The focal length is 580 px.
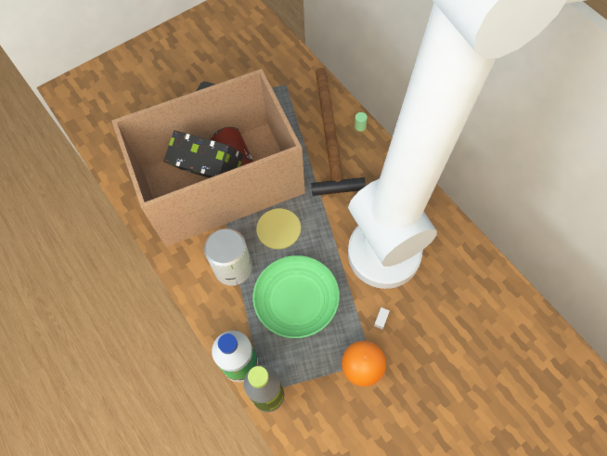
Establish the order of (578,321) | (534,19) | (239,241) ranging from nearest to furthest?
1. (534,19)
2. (239,241)
3. (578,321)

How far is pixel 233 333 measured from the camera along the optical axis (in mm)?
954

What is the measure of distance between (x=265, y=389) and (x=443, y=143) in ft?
1.489

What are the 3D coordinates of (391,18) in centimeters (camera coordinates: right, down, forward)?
(20.6, -49.2, 134.5)

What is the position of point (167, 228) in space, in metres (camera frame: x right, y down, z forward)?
(-0.255, 0.000, 1.096)

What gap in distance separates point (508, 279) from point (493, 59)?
0.593 meters

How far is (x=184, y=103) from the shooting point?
111.1 cm

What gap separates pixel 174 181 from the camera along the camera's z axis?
1.217 metres

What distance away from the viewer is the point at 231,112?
3.907ft

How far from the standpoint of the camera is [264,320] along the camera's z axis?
105.8cm

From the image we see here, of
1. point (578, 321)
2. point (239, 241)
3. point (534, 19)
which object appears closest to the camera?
point (534, 19)

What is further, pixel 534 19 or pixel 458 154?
pixel 458 154

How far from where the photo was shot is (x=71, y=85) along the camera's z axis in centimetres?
133.9

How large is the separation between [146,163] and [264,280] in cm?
36.8

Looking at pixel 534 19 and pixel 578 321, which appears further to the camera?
pixel 578 321

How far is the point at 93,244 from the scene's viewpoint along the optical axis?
1.991 meters

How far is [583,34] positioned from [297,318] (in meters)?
0.683

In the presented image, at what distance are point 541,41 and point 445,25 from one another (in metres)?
0.506

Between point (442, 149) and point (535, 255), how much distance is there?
2.545 ft

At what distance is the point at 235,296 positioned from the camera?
1108mm

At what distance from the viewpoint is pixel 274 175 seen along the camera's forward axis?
108.9 cm

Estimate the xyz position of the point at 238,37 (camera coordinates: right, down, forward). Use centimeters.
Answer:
(-15.4, -45.6, 138.5)
